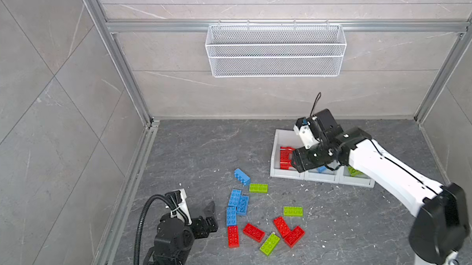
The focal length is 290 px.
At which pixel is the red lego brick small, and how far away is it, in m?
(255, 233), 0.891 m
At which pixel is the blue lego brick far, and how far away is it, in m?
(243, 178), 1.011 m
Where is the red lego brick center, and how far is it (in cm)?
(280, 223), 91.1 cm
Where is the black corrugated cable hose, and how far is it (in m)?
(161, 196), 0.626 m
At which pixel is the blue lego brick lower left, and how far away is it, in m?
(232, 210), 0.939 m
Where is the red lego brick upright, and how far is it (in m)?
(233, 233), 0.894 m
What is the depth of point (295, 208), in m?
0.956
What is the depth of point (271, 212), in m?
0.953
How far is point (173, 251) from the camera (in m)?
0.605
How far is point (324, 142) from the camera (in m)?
0.724
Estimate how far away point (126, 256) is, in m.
0.866
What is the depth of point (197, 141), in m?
1.159
